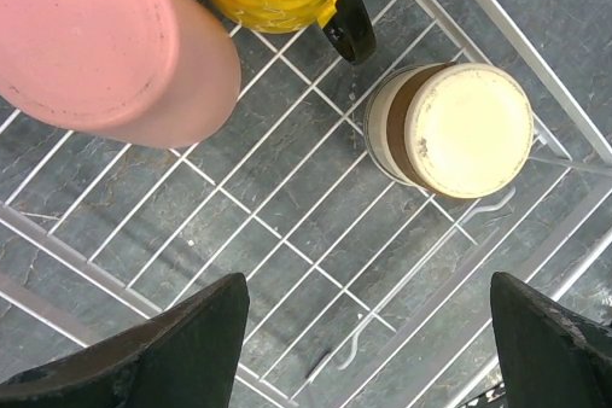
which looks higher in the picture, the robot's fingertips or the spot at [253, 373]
The robot's fingertips

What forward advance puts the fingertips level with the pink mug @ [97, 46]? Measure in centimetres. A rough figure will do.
5 cm

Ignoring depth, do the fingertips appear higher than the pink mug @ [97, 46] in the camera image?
No

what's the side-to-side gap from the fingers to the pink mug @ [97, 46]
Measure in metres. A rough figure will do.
Left: 0.08 m

